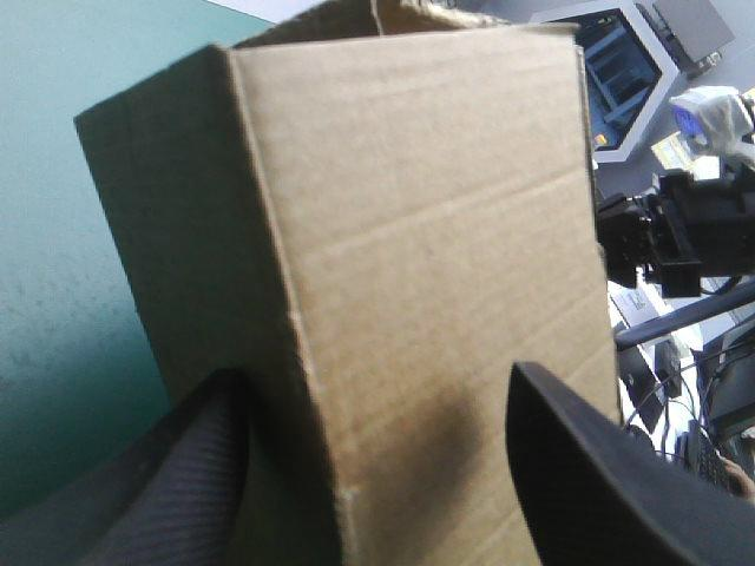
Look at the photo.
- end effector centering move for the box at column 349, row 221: Left 0.01 meters, up 0.04 meters
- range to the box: 0.11 meters
